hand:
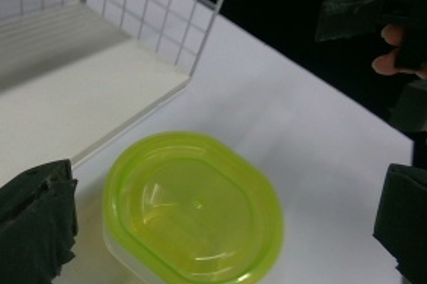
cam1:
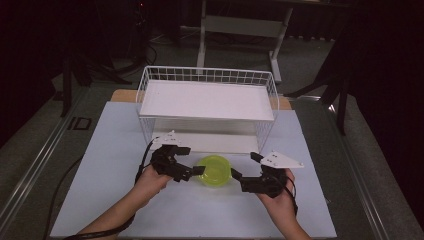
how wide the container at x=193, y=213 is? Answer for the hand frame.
The container at x=193, y=213: about 99mm.
